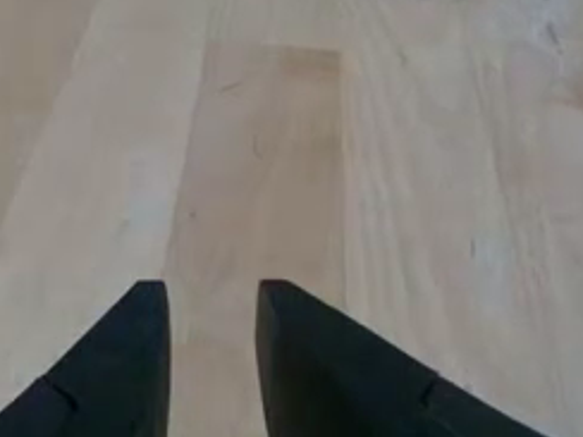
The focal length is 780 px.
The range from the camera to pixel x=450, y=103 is 27.0 centimeters.
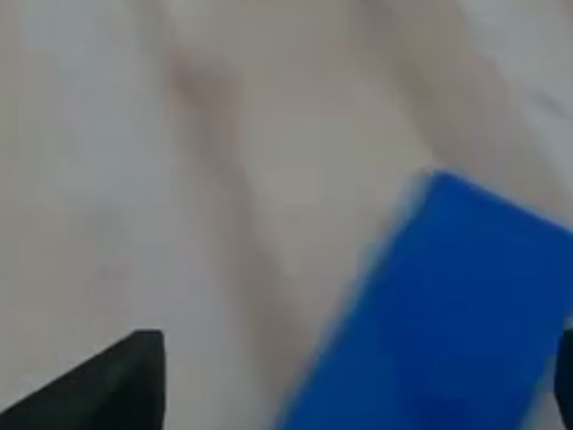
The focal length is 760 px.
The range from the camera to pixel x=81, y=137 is 16.8 centimeters.
